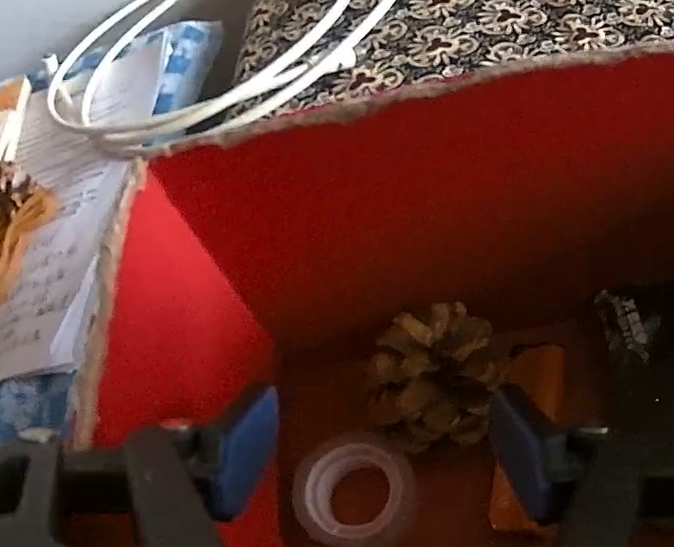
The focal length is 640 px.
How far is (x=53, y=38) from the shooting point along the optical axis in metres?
0.564

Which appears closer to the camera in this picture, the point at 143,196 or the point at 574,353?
the point at 143,196

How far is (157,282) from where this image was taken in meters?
0.167

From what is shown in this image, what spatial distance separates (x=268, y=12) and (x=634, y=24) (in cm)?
25.5

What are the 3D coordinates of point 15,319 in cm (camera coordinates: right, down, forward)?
(-19.1, 2.9, 34.6)

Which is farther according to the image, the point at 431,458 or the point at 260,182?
the point at 431,458

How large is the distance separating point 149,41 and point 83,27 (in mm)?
132

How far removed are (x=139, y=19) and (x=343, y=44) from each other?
0.277m

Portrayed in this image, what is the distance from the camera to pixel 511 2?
372mm

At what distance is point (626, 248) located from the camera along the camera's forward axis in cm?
20.2

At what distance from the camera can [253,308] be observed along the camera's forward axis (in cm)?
22.5

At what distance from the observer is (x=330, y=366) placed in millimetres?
250

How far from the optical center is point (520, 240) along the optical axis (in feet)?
0.648

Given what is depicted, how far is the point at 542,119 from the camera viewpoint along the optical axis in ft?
0.517

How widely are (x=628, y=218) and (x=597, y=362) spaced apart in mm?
60

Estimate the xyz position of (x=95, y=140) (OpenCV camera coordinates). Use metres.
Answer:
(-0.161, -0.086, 0.398)

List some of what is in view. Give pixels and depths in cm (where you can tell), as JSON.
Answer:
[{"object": "pine cone", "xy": [432, 371], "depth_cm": 20.9}, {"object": "coiled white cable", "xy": [232, 31]}, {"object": "red cardboard box", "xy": [458, 187], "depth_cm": 17.8}, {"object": "orange block", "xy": [536, 379]}, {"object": "clear tape roll", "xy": [354, 492]}]

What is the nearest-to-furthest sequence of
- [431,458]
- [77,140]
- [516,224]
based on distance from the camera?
[516,224] < [431,458] < [77,140]
